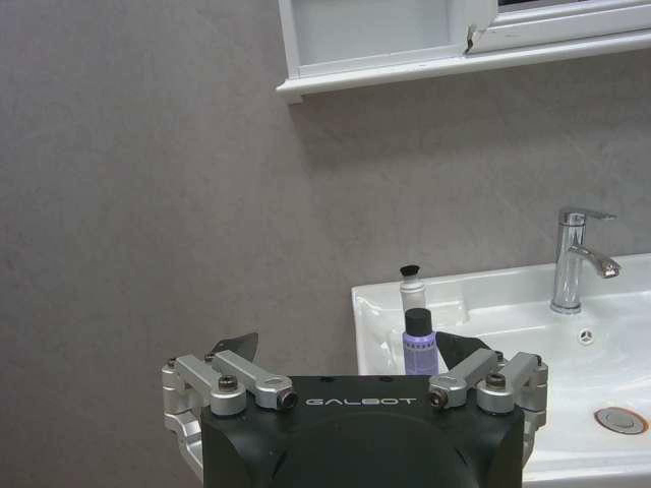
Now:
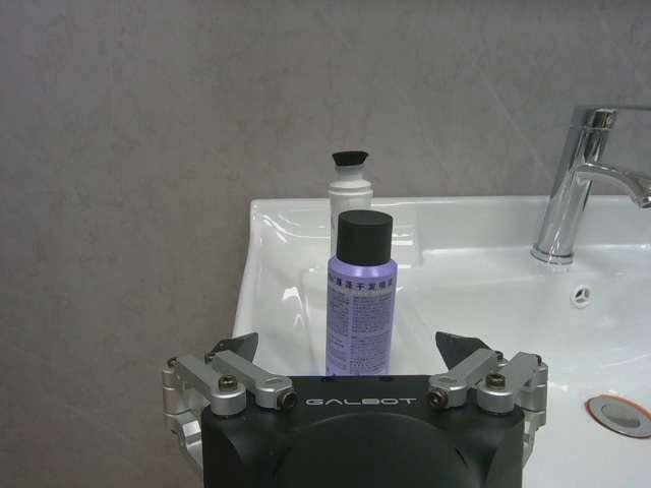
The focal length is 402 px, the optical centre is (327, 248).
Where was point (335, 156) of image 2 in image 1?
[401, 269]
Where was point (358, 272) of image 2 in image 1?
[417, 340]
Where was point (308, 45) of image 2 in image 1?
[378, 192]
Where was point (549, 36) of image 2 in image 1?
[538, 160]
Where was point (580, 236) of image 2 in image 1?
[590, 289]
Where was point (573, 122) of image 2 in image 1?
[559, 219]
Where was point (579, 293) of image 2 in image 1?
[583, 334]
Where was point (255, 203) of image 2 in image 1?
[354, 289]
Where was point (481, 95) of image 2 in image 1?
[496, 203]
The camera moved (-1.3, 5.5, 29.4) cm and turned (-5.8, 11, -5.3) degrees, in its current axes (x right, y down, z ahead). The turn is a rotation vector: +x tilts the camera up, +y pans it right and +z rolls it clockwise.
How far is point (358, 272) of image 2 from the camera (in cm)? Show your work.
Match in image 1: (417, 340)
Lens distortion: small
Without the rotation = (417, 340) rotated by (5.8, -11, 5.3) degrees = (331, 300)
Disparity in y = 300 - 272 = 28 px
Pixels from centre = 300 - 248 = 52 px
Depth = (focal length * move down - pixels from centre * move ahead) / disparity = (402 * 5.5 - 52 * 29.4) / 28 = (2211 - 1528.8) / 28 = 682.2 / 28 = 24.4 cm
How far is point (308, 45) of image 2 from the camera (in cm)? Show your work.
Match in image 1: (378, 192)
Lens distortion: small
Without the rotation = (378, 192) rotated by (5.8, -11, 5.3) degrees = (308, 152)
Disparity in y = 152 - 45 = 107 px
Pixels from centre = 152 - 248 = -96 px
Depth = (focal length * move down - pixels from centre * move ahead) / disparity = (402 * 5.5 - (-96) * 29.4) / 107 = (2211 - (-2822.4)) / 107 = 5033.4 / 107 = 47.0 cm
